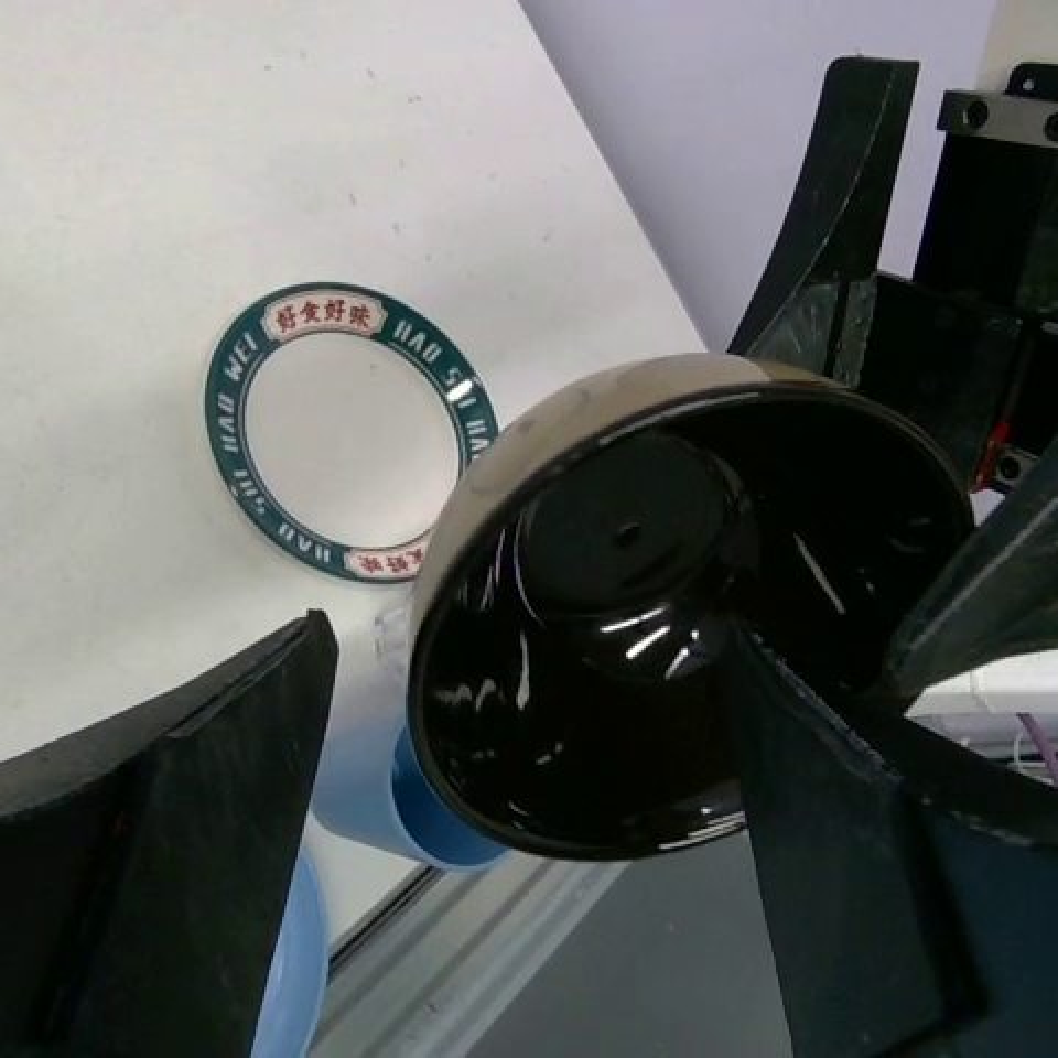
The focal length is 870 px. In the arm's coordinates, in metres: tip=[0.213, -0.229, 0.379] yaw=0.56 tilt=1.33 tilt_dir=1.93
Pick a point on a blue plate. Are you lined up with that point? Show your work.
Blue plate: at (292, 1001)
Where the gripper would land if lowered vertically: (463, 658)
Gap right in the image ≈ 0.108 m, ignoring height (the point only appears left of the landing spot because of the viewpoint)
Gap up in the image ≈ -0.099 m
Image right, in the arm's axes = (cos(yaw), sin(yaw)) = (cos(0.56), sin(0.56)) = (0.847, 0.531)
Image up, in the arm's axes = (-sin(yaw), cos(yaw)) = (-0.531, 0.847)
Move = gap right · image right + gap up · image up = 0.108 · (0.847, 0.531) + (-0.099) · (-0.531, 0.847) = (0.144, -0.027) m
Goal = tip + move = (0.213, -0.229) + (0.144, -0.027) = (0.357, -0.256) m
Length of the move = √(0.144² + (-0.027)²) = 0.147 m
Lined up (within 0.02 m)? 0.147 ≥ 0.02, so no
